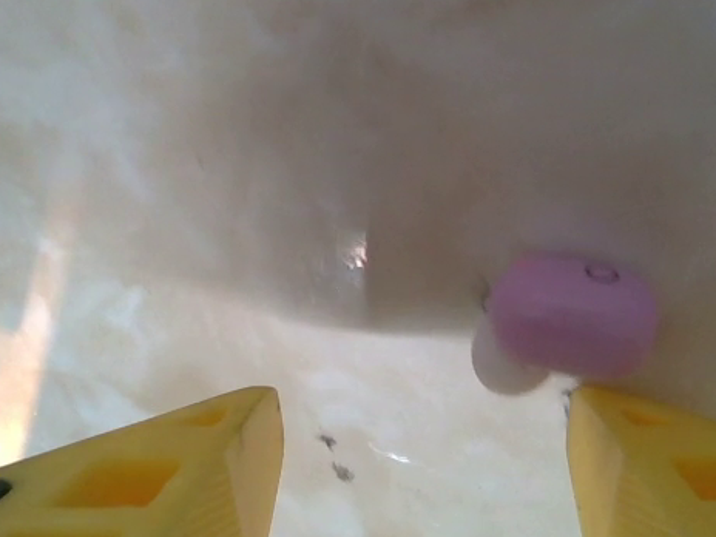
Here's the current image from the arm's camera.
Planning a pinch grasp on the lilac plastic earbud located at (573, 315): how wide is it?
1.6 centimetres.

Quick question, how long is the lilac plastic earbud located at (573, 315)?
2.3 centimetres.

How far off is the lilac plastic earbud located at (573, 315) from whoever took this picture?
8.0 centimetres.

